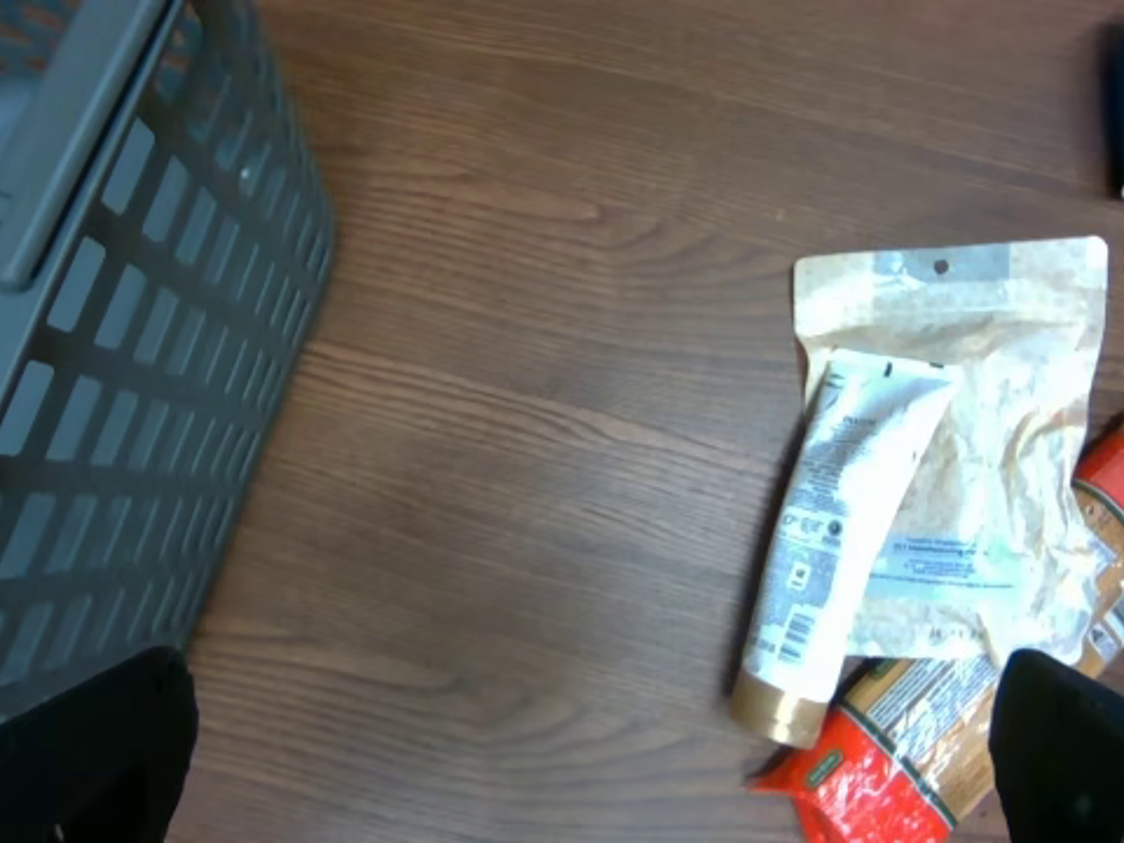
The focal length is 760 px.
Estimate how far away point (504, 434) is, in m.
0.441
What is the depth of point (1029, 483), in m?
0.388
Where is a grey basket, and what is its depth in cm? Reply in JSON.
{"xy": [83, 207], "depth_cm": 18.5}
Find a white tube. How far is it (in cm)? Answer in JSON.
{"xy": [886, 394], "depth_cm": 40.8}
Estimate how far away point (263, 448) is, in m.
0.434
